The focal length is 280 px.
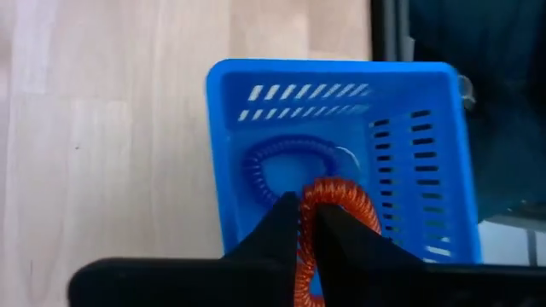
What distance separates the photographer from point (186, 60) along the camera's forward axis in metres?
0.144

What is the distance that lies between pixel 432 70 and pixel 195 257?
14.7 centimetres

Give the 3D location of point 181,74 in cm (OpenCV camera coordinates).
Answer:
(-4.9, -4.2, 14.3)

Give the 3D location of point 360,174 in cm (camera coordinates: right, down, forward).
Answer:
(5.6, 1.2, 18.1)

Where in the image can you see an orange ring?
[331,189]

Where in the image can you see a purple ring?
(281,162)

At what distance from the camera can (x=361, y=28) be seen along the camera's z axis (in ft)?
0.619

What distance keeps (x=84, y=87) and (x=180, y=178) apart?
0.061m

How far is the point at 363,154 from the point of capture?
182 mm

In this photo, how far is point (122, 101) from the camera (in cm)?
13.3

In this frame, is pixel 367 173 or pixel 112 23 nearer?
pixel 112 23

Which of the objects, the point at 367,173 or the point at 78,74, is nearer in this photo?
the point at 78,74

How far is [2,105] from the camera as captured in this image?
116mm

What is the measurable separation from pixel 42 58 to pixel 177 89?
5.8 centimetres

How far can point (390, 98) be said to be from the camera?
0.495 feet

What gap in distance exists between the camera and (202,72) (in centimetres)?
14.7

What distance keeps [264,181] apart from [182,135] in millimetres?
49

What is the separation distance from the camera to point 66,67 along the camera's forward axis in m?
0.125

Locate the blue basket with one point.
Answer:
(231, 171)
